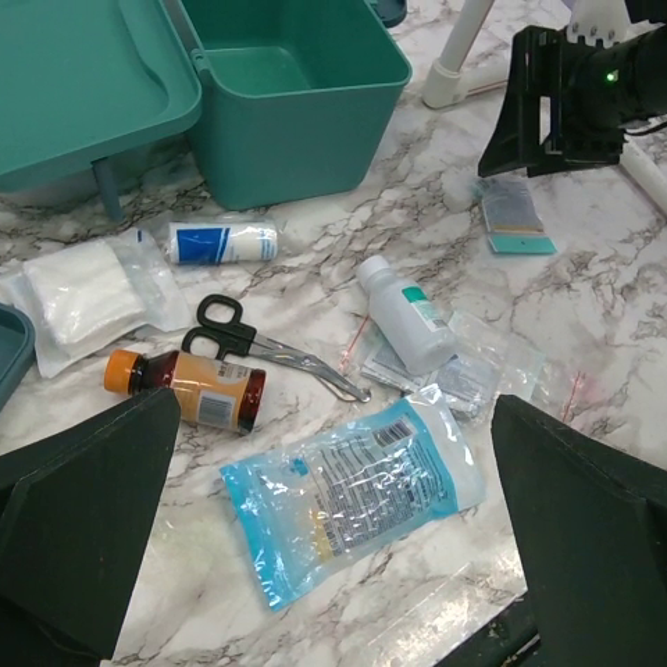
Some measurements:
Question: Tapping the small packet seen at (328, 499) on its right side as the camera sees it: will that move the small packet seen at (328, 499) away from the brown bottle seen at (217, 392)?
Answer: No

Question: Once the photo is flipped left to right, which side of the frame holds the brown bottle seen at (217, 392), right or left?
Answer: Right

